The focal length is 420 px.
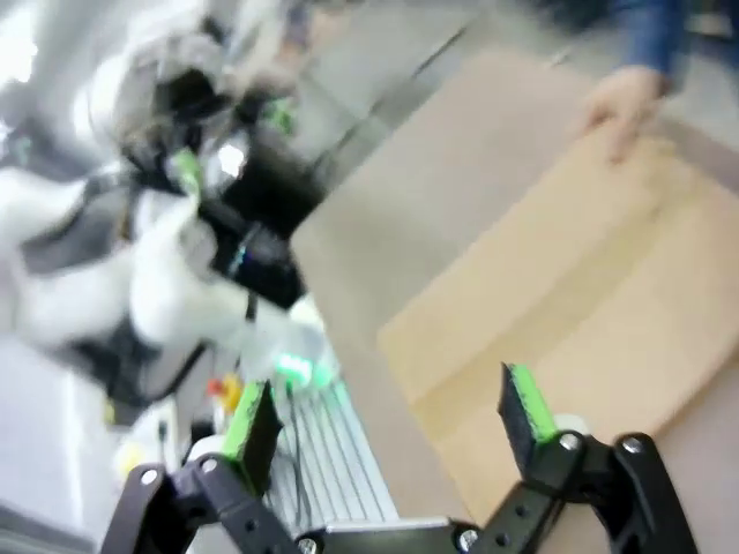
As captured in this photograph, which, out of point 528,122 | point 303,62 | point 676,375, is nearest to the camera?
point 676,375

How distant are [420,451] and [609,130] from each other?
411mm

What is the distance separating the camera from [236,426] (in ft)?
0.414

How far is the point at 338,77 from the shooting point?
3.071 metres

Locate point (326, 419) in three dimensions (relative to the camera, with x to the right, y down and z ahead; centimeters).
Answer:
(-8.0, 24.4, 75.1)

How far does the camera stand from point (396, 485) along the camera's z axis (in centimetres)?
46.3

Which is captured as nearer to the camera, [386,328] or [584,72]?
[386,328]

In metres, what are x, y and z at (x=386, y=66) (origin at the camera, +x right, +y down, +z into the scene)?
(0.117, -1.562, 2.695)

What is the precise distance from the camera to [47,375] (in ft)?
2.999

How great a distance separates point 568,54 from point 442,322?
1980 millimetres

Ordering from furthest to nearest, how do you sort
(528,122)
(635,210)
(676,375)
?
(528,122), (635,210), (676,375)

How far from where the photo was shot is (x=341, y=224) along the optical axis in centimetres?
77.6

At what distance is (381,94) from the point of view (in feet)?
8.376

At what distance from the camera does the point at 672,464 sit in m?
0.286

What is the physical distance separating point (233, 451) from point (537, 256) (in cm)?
33.0

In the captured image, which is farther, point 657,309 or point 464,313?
point 464,313

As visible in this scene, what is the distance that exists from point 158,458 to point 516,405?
0.990 metres

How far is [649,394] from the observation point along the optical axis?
0.252 m

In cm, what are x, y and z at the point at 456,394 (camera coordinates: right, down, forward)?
(7.6, 9.3, 35.6)

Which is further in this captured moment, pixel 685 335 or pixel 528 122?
pixel 528 122

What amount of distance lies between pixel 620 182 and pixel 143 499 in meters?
0.416

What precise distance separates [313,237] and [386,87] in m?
2.150

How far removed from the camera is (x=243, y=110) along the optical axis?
367mm
